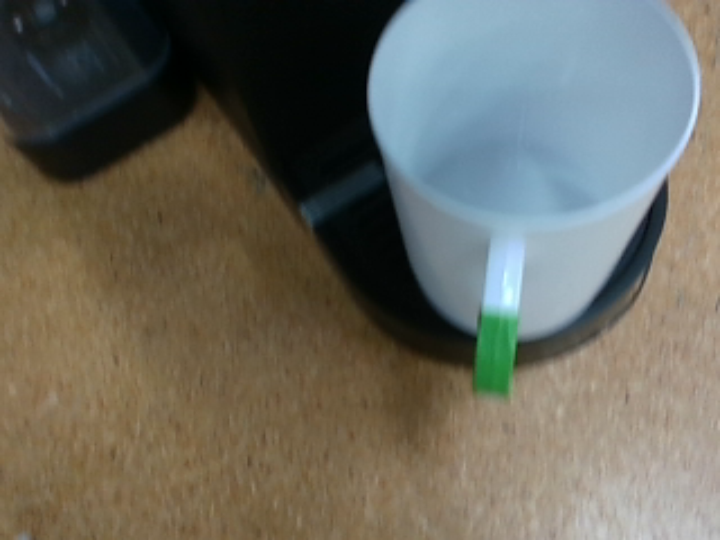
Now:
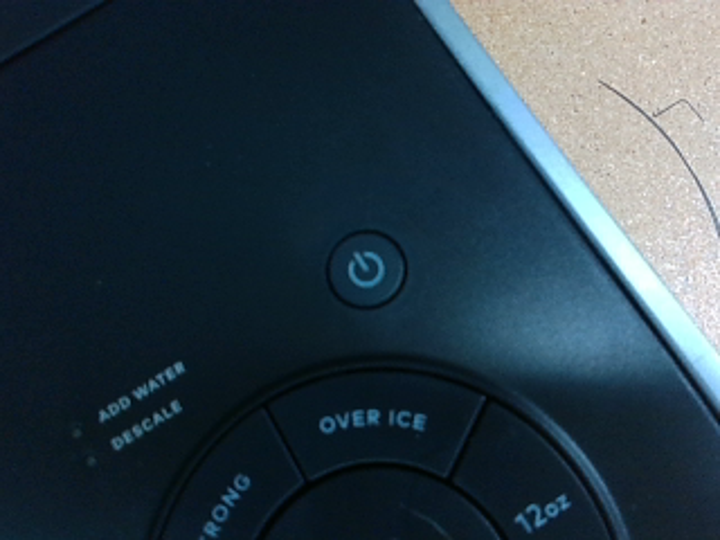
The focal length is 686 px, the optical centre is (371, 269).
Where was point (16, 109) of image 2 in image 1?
out of view
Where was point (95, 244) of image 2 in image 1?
out of view
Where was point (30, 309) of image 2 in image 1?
out of view
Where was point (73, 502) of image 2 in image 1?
out of view
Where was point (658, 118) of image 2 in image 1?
out of view
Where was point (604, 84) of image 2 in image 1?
out of view
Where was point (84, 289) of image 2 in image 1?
out of view
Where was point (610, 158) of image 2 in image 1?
out of view
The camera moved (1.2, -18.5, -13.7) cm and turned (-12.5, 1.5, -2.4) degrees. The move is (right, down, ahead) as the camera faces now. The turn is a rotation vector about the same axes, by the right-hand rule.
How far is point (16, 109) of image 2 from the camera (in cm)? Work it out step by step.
In image 1: out of view, so can't triangulate
Estimated depth ≈ 11.8 cm
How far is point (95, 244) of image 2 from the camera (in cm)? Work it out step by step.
In image 1: out of view, so can't triangulate
Estimated depth ≈ 11.1 cm
